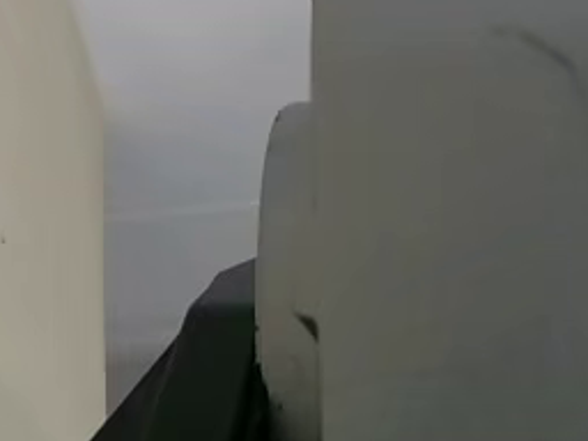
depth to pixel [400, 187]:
6.5 centimetres
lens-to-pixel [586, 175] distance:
6.3 centimetres
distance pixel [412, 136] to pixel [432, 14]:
1.3 centimetres
